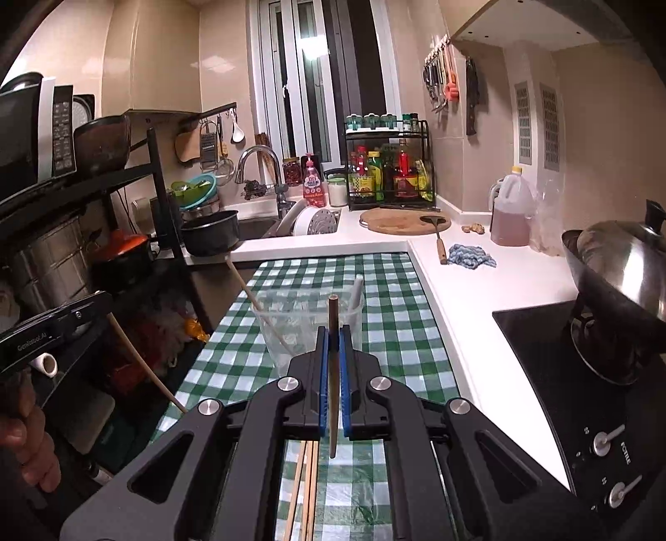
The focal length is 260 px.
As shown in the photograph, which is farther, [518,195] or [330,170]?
[330,170]

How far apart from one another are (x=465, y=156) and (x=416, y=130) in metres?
0.412

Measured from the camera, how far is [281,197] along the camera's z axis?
46.55 inches

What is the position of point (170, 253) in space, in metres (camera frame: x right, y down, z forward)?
(-0.690, -0.081, 0.928)

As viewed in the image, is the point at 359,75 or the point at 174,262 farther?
the point at 359,75

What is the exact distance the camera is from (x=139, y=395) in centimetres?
58.8

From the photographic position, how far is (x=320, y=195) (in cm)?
124.7

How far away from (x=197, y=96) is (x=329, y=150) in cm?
84.9

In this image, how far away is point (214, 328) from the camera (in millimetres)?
1028

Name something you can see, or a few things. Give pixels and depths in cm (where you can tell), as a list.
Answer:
- clear plastic cup (308, 329)
- wok (616, 266)
- white utensil (356, 291)
- brown chopstick (333, 375)
- oil jug (510, 212): 62.2 cm
- blue rag (473, 254): 58.0 cm

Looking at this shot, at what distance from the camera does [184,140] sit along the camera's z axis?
3.842 ft

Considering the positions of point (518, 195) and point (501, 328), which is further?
point (518, 195)

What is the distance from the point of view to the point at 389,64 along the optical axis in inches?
39.39

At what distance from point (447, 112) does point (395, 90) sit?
466mm

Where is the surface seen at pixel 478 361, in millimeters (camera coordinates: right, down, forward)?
(219, 133, 323)

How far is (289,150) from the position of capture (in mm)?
1341

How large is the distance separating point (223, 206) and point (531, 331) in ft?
4.934

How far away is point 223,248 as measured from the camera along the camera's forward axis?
0.821m
